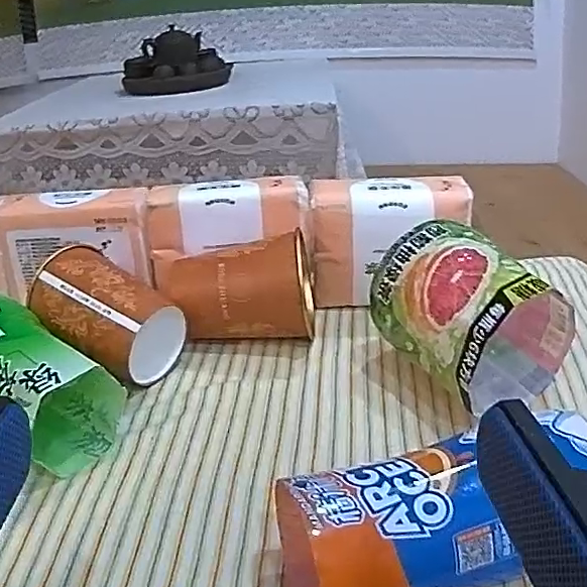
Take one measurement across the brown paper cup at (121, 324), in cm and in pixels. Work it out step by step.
Physical size ≈ 10.0 cm
Edges: (41, 268), (174, 361)
Size in the image = sqrt((174 - 41)^2 + (361 - 268)^2) = 162 px
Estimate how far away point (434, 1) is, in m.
1.600
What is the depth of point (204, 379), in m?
0.369
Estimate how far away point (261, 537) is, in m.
0.253
